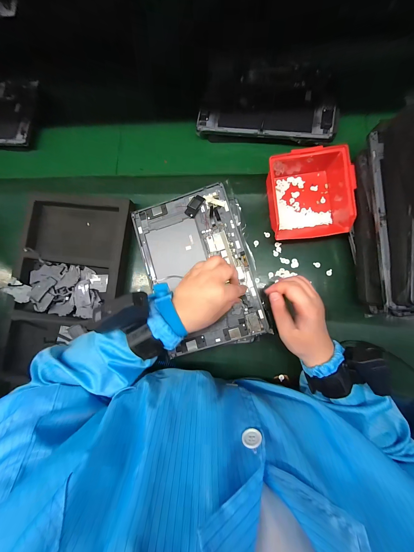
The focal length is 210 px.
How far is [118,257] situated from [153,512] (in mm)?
339

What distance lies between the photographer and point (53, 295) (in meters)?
0.395

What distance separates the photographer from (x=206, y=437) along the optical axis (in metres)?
0.197

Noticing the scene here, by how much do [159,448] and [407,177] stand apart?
1.344 feet

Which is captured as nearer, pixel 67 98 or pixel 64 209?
pixel 64 209

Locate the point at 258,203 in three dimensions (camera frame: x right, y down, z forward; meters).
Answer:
(0.097, -0.137, 0.391)

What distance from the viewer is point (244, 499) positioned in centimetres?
14.9

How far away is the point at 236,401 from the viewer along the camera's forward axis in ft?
0.826

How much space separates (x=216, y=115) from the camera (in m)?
0.405

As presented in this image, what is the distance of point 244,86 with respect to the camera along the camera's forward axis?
40.5 centimetres

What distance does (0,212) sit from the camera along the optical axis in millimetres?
457

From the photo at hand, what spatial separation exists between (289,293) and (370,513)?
197 mm

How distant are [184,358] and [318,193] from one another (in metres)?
0.384

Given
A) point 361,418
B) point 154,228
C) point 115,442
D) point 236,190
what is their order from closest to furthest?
point 115,442
point 361,418
point 154,228
point 236,190

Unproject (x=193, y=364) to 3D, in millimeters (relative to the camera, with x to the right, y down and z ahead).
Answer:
(-23, 157, 366)

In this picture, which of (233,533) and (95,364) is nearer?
(233,533)

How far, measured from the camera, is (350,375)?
267 mm

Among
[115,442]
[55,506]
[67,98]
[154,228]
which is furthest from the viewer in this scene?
[67,98]

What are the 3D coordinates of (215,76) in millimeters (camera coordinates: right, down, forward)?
(17, -398, 411)

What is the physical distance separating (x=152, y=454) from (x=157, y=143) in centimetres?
51.2

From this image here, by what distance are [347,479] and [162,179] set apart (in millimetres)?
513

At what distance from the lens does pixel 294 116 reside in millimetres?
389
